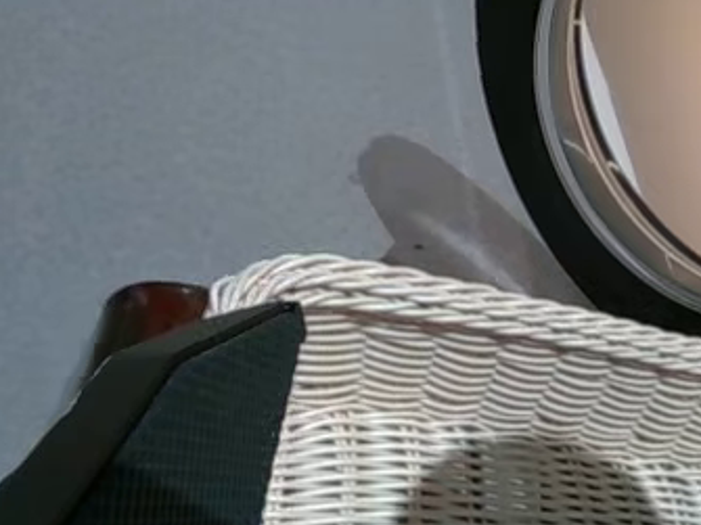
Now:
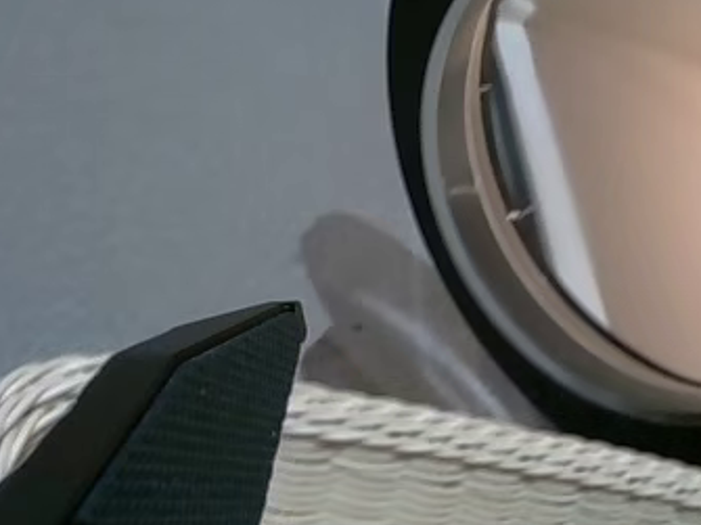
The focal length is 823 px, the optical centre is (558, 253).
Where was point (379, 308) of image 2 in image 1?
[437, 228]
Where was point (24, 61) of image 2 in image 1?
out of view
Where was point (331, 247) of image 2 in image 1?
[388, 168]
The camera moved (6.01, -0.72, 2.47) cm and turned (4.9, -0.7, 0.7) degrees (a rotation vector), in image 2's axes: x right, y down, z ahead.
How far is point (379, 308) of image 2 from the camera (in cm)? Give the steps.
Same point in image 1: (437, 228)
Lens distortion: small
With the camera's turn undone = (437, 228) rotated by (-4.9, 0.7, -0.7) degrees = (447, 300)
Shift in x = 447 - 379 = 68 px
Pixels from centre = 447 - 558 = -111 px
Depth = (focal length * move right - pixels from centre * move ahead) / shift = (823 * 6.01 - (-111) * 2.47) / 68 = (4946.23 - (-274.17)) / 68 = 5220.4 / 68 = 76.8 cm
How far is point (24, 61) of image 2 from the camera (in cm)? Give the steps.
Same point in image 1: out of view, so can't triangulate
Depth by eye: about 76.1 cm
